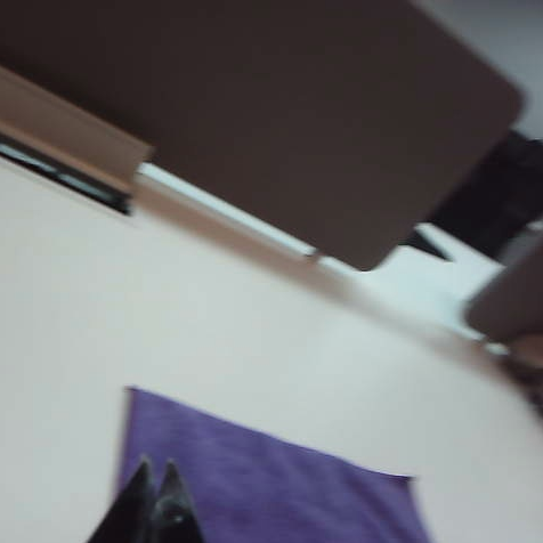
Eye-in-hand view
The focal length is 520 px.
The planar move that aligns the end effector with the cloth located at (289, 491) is 6.9 cm to the right and 25.5 cm down.
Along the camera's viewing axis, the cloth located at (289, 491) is 39.4 cm out.
